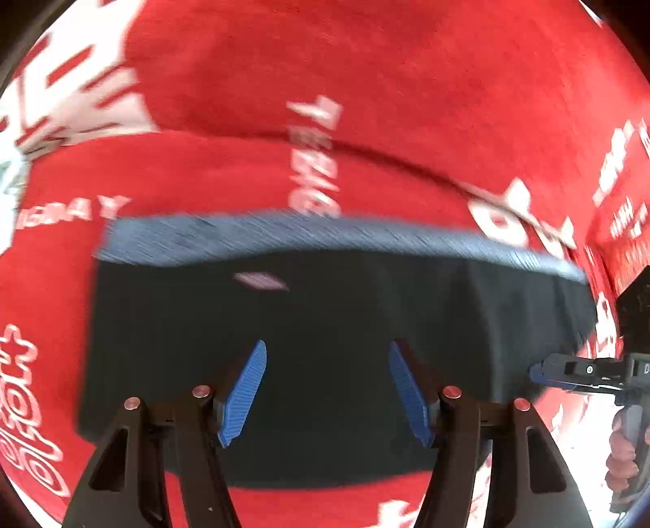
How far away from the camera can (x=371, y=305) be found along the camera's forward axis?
0.17 meters

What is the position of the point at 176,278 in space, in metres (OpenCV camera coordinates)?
(-0.105, 0.001, 0.153)

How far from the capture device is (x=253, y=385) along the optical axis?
0.10 meters

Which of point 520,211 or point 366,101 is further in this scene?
point 520,211

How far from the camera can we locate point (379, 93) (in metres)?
0.18

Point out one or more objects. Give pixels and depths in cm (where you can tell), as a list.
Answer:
- red cloth (284, 61)
- pants (309, 345): 15.4 cm
- blue ribbed waistband (284, 236): 17.0 cm

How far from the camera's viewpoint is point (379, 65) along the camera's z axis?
15.4 cm

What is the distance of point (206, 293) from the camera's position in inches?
6.07

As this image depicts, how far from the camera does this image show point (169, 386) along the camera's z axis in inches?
5.20

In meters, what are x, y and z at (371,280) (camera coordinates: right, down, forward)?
(0.031, 0.003, 0.173)

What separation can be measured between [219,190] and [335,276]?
5.37 inches

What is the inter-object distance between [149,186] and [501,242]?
0.38m

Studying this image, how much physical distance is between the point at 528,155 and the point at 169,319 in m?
0.41

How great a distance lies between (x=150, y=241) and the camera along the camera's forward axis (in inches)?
6.20

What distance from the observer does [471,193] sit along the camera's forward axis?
279 mm

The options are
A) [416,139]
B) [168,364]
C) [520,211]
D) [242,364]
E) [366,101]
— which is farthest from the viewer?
[520,211]

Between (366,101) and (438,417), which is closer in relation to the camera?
(438,417)

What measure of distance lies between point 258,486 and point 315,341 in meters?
0.11
